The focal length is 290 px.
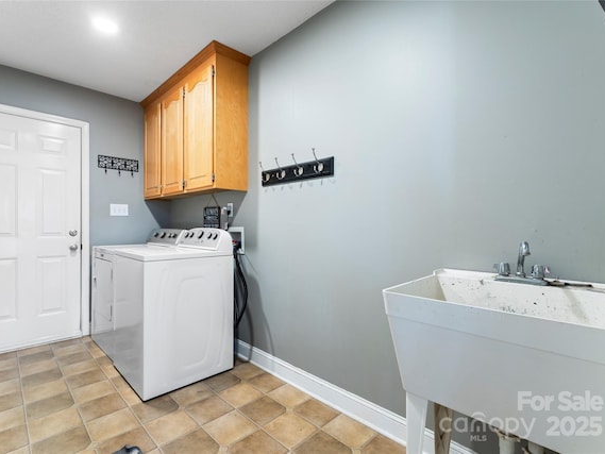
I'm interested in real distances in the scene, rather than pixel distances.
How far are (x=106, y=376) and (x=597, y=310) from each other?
8.69ft

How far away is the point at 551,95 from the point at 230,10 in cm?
174

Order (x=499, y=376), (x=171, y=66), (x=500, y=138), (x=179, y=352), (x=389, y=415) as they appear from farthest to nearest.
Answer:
(x=171, y=66)
(x=179, y=352)
(x=389, y=415)
(x=500, y=138)
(x=499, y=376)

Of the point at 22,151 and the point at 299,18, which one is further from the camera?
the point at 22,151

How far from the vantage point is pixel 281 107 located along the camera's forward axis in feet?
6.85

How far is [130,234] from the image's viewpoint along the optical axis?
3.07 m

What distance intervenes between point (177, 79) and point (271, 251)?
1.80 m

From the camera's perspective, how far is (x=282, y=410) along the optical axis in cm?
170

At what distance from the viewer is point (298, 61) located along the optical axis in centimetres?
198

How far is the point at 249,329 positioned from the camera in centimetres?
234

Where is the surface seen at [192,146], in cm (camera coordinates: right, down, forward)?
(-91, -67, 238)

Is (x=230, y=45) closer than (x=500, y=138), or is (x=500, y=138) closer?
(x=500, y=138)

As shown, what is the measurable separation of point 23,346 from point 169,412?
184 cm

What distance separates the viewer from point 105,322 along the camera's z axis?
232cm

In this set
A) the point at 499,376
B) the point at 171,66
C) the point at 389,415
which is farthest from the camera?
the point at 171,66

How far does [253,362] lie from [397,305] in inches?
67.4

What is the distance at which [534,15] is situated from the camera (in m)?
1.15

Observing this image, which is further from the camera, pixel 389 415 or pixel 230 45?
pixel 230 45

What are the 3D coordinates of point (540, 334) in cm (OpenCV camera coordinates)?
(57, 26, 74)

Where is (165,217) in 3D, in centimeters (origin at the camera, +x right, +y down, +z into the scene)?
(-163, -11, 338)

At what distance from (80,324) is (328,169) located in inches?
111

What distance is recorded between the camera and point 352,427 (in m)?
1.58

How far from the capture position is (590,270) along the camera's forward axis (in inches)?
41.5
